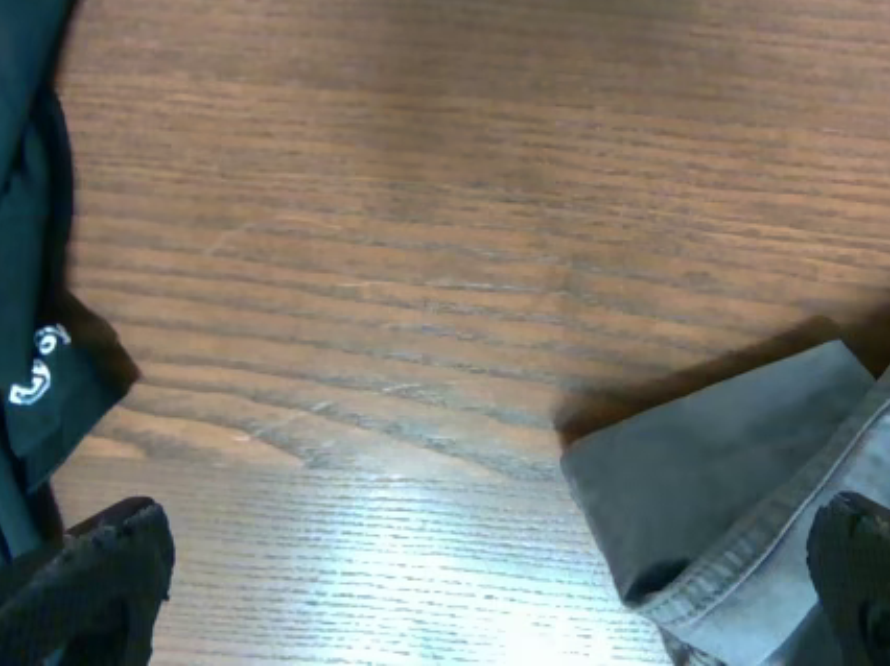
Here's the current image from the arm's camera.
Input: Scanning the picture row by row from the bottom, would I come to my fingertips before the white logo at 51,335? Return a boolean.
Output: True
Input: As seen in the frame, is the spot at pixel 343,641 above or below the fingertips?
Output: Below
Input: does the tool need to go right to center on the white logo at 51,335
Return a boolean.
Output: False
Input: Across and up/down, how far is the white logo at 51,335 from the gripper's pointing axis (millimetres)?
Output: 154 to the left; 45 down
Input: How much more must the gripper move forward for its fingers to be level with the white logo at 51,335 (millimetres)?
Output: 133
